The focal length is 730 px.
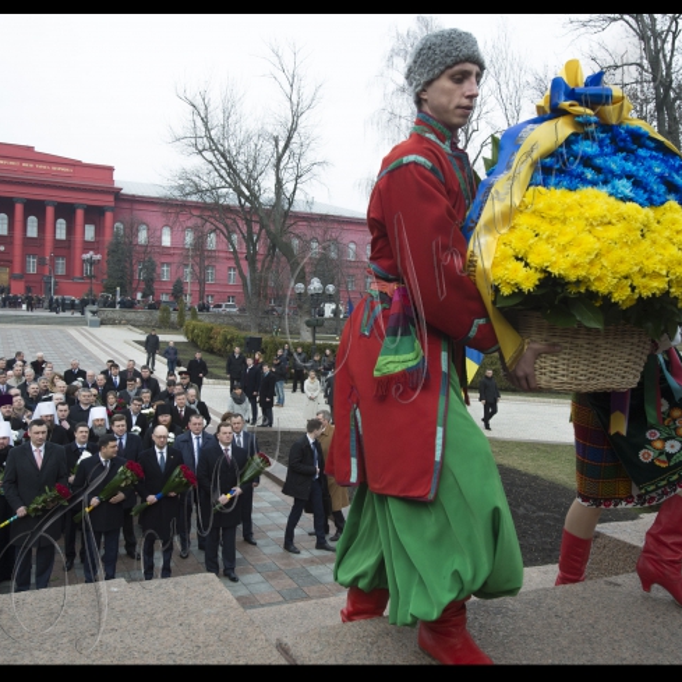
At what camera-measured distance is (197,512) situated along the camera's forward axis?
840 cm

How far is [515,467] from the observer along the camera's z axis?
13061mm

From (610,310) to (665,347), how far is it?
2.02 feet

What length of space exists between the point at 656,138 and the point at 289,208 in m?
29.2

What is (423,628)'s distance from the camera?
2.56 m

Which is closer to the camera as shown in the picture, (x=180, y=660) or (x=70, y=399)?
(x=180, y=660)

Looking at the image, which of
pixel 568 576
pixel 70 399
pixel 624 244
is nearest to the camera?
pixel 624 244

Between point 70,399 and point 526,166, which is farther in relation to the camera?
point 70,399

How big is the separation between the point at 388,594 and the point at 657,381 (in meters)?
1.44

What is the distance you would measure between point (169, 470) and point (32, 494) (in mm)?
1632

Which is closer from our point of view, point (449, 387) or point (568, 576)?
point (449, 387)

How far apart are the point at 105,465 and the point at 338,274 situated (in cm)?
438

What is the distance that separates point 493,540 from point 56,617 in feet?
5.46

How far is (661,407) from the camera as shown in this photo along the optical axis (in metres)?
3.12

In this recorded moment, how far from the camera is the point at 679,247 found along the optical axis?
2.39 meters

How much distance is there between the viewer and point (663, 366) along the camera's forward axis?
3162 millimetres

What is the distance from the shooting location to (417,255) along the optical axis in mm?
2364

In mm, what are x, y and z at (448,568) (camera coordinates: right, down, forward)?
(350, 742, 2398)

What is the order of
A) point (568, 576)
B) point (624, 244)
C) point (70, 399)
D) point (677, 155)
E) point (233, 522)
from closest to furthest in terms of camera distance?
point (624, 244), point (677, 155), point (568, 576), point (233, 522), point (70, 399)

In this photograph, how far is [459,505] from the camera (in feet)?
7.90

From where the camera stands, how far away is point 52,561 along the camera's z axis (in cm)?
650

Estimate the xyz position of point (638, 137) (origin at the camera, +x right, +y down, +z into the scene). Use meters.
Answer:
(1.06, -0.73, 2.64)

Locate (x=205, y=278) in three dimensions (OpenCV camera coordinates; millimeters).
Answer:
(-10884, -5046, 58713)
